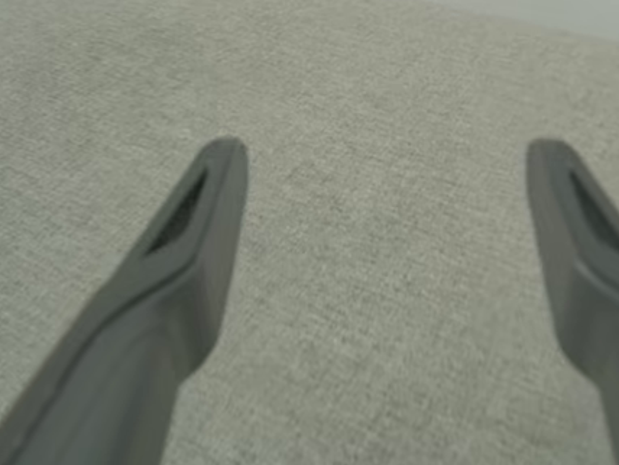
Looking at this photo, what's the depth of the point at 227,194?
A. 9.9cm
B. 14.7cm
A
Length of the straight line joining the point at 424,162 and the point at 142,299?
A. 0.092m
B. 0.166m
B
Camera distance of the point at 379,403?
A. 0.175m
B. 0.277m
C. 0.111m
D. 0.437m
A
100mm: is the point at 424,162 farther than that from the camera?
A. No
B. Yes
B
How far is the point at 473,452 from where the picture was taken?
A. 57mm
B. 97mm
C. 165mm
C
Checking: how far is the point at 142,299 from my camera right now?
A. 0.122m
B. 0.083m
B
